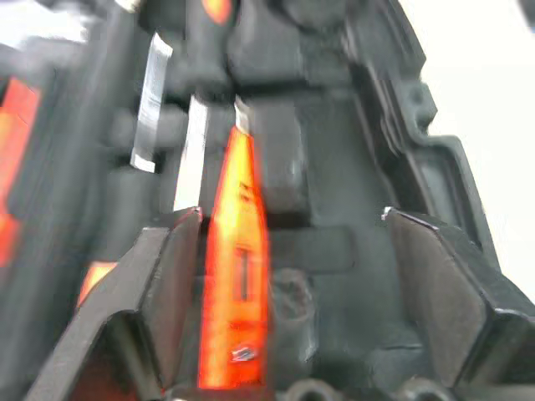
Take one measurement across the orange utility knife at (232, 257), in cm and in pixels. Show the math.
Physical size: about 2.1 cm
Edge pixels: (206, 256), (269, 260)
Size in the image = sqrt((269 - 206)^2 + (260 - 256)^2) = 63 px
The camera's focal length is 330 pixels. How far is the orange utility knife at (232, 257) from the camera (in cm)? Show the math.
Depth = focal length * physical size / size in the image = 330 * 2.1 / 63 = 11.0 cm
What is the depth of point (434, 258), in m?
0.077
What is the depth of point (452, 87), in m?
0.161
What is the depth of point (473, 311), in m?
0.063
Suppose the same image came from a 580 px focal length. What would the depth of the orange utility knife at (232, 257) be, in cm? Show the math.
Depth = focal length * physical size / size in the image = 580 * 2.1 / 63 = 19.3 cm
